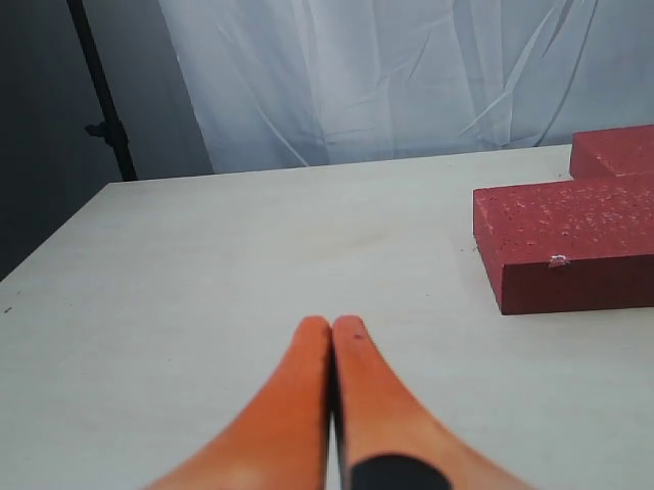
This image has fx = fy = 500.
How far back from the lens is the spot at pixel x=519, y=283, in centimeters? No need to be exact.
38 cm.
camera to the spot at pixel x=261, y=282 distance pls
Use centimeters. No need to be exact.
47 cm.
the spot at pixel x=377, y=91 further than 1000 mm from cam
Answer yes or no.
No.
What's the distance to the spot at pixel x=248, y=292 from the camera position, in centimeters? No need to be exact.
46 cm.
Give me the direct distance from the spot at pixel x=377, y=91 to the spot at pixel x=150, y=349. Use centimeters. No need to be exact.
45 cm.
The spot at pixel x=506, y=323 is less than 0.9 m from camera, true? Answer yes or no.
Yes.
